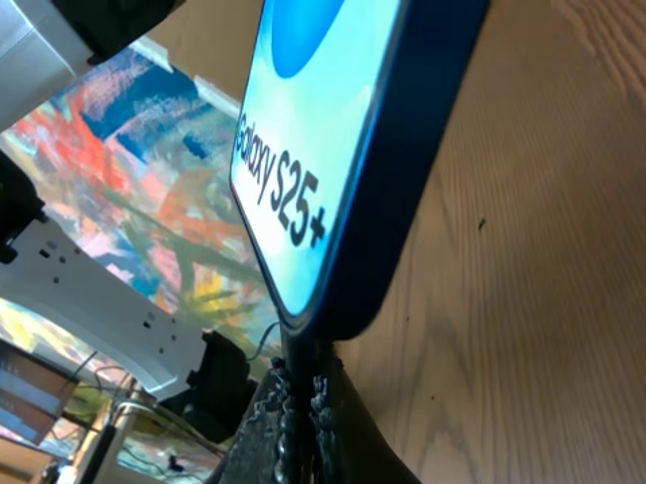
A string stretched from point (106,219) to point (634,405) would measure 118.1 cm.
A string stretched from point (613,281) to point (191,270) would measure 111.0 cm.
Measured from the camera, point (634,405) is 24.8 cm away.
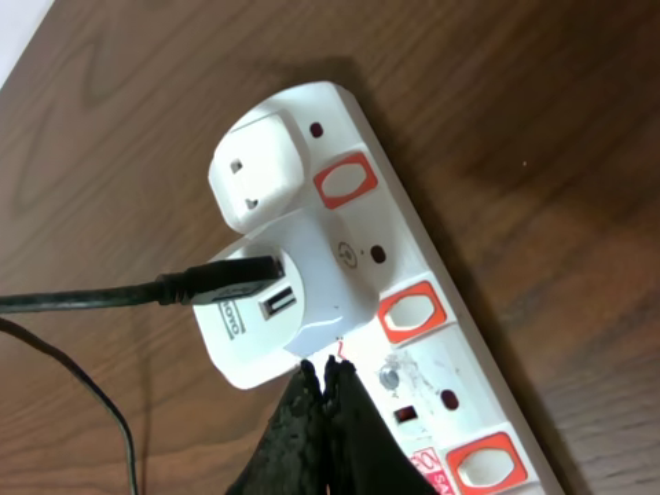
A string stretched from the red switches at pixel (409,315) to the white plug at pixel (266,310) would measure 5.0 cm.
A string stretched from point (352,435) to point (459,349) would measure 9.5 cm.
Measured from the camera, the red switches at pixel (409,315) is 15.7 cm away.
